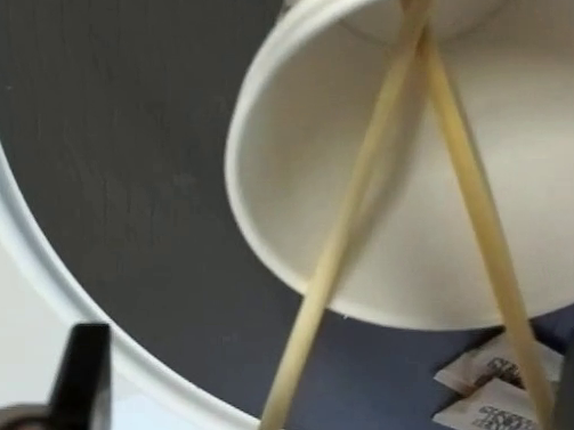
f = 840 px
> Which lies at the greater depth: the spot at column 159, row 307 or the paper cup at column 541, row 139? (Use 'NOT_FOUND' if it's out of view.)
spot at column 159, row 307
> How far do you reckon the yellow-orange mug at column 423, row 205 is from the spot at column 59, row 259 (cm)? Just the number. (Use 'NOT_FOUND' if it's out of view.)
NOT_FOUND
